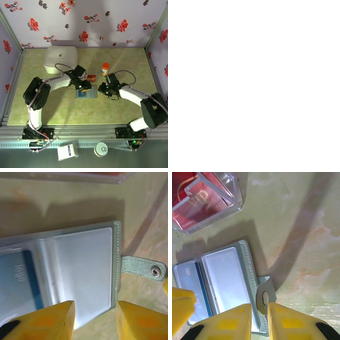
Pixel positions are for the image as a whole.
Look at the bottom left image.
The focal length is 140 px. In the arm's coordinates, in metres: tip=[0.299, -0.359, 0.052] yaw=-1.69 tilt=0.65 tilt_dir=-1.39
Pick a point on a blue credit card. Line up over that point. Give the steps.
Blue credit card: pixel (6, 284)
Spot straight below the gripper: (75, 281)
Error right in the image: about -0.048 m
Error up in the image: about 0.014 m, ignoring height (the point only appears below the landing spot because of the viewpoint)
Image right, in the arm's axes = (cos(yaw), sin(yaw)) = (cos(-1.69), sin(-1.69)) = (-0.119, -0.993)
Image up, in the arm's axes = (-sin(yaw), cos(yaw)) = (0.993, -0.119)
Move = error right * image right + error up * image up = -0.048 * (-0.119, -0.993) + 0.014 * (0.993, -0.119) = (0.020, 0.046) m
Goal = tip + move = (0.299, -0.359) + (0.020, 0.046) = (0.319, -0.313) m
Length of the move = sqrt(0.020^2 + 0.046^2) = 0.050 m
Lined up to begin with (within 0.02 m)? 0.050 >= 0.02, so no
